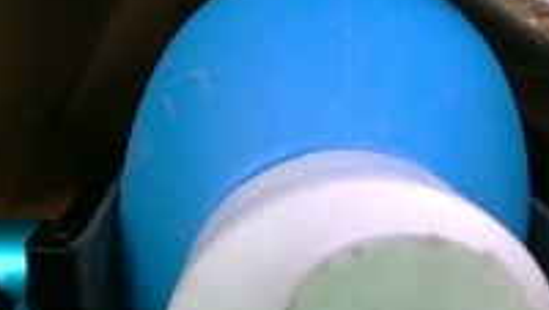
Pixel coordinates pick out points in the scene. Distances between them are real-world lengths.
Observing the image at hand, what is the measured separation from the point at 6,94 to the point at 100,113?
0.076m

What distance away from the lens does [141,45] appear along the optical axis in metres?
0.225

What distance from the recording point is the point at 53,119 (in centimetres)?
21.4

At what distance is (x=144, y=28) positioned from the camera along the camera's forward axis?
0.733ft

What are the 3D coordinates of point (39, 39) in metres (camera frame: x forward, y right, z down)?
(0.157, -0.063, -0.031)

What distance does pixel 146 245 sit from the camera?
0.288 feet

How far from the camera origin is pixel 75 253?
80 mm

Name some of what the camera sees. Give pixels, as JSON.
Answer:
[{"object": "blue bottle", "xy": [330, 105]}]

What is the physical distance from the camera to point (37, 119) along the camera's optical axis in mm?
194

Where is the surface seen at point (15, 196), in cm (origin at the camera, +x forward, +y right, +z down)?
(15.9, -7.1, 1.1)

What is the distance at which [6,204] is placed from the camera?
0.502 feet

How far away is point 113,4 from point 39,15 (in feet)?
0.227

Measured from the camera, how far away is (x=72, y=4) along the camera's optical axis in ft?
0.554
